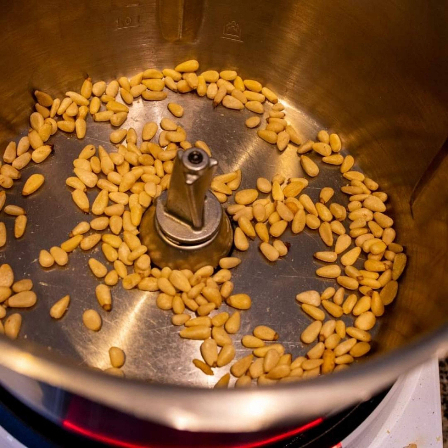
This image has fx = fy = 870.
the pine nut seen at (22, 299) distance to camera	34.0 cm
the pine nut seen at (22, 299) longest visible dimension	1.2 cm
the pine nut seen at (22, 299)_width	0.6 cm
